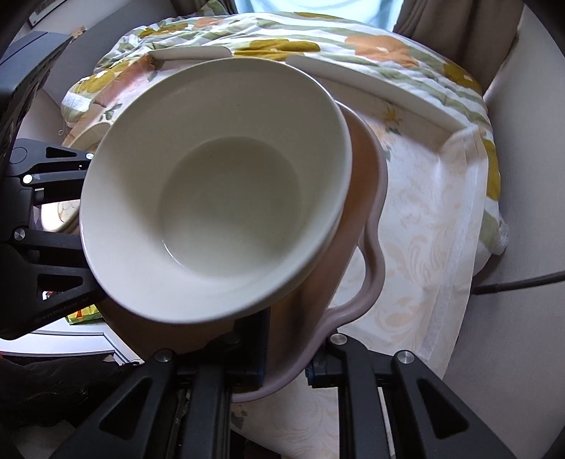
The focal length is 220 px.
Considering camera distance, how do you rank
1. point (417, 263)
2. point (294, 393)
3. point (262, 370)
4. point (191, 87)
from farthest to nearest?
point (417, 263)
point (294, 393)
point (191, 87)
point (262, 370)

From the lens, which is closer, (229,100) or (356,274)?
(229,100)

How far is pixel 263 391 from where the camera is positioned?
0.065 meters

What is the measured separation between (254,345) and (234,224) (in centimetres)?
5.7

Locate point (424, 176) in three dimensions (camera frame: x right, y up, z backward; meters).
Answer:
(0.152, 0.058, -0.201)

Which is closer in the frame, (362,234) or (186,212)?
(362,234)

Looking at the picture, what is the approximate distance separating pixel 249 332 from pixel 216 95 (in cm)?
10.5

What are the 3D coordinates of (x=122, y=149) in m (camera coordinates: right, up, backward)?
(-0.076, 0.039, -0.082)

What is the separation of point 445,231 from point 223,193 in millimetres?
191

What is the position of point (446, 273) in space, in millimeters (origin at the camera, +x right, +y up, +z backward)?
(131, -34, -141)

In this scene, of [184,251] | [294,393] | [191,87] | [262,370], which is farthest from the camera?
[294,393]

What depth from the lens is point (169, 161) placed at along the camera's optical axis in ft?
0.353

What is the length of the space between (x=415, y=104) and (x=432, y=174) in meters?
0.095

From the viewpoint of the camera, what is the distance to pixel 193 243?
4.16 inches

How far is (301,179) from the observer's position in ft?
0.328

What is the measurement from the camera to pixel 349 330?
0.158 metres

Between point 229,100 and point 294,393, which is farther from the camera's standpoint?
point 294,393

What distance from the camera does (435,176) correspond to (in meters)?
0.199

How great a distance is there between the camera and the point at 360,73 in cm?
21.9

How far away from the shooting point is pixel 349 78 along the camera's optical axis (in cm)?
23.2

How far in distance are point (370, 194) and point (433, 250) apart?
14.0cm

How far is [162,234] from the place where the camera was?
0.108 metres
